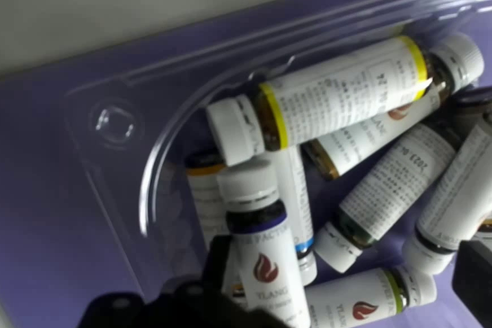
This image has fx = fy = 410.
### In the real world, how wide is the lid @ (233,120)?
About 1.5 centimeters across.

